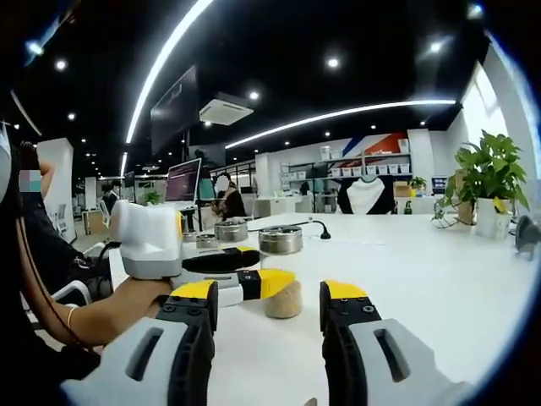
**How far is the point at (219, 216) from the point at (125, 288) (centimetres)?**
239 cm

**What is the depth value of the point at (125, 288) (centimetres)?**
12 cm

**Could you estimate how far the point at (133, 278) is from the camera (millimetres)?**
126 mm

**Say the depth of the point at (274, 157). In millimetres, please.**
6253 mm

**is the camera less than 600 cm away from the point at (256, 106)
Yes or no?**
Yes

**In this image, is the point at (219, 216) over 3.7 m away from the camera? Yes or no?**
No

